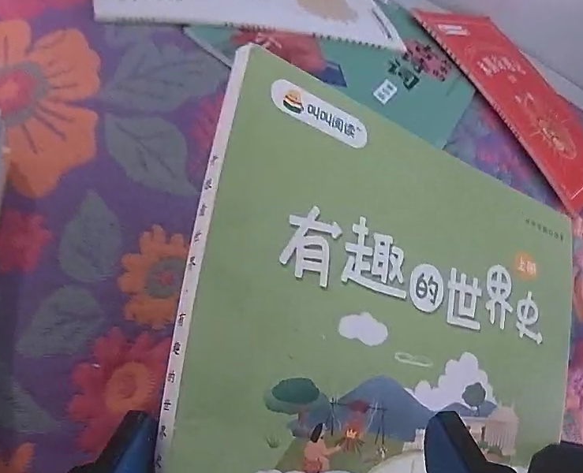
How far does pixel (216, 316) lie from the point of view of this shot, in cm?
12.3 cm.
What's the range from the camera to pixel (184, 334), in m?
0.118 m.
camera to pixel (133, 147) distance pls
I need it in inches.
8.5 in.
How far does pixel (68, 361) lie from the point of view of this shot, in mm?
161 mm.
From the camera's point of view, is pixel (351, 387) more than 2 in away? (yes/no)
Yes.
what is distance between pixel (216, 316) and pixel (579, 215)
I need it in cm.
36.1 cm.
